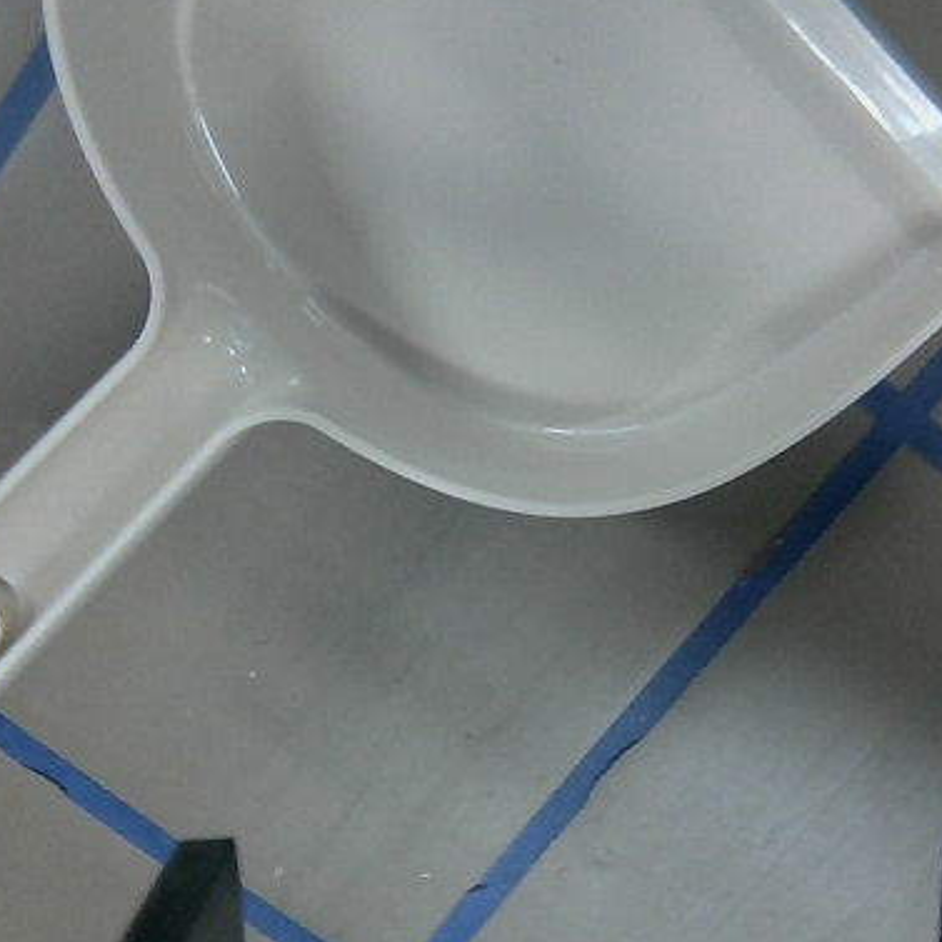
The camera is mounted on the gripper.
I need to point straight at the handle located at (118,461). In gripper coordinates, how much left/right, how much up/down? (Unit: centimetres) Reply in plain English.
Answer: It's 10.1cm to the left and 3.9cm up in the gripper's frame.
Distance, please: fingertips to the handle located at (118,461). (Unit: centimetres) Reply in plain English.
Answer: I'd put it at 15.5cm.
